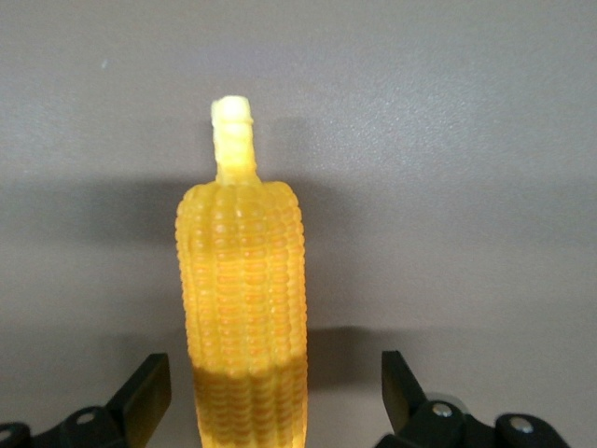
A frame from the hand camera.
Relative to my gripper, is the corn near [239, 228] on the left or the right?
left
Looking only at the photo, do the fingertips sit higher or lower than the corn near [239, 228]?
lower
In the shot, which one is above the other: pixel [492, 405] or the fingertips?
the fingertips
